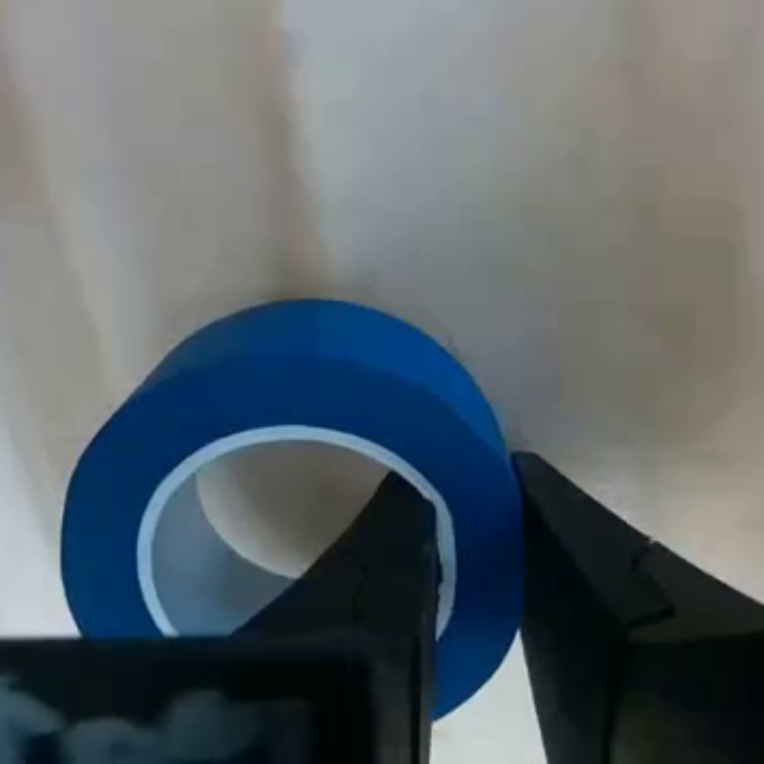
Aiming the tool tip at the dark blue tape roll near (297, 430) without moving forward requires 2.5 cm left and 2.0 cm up.
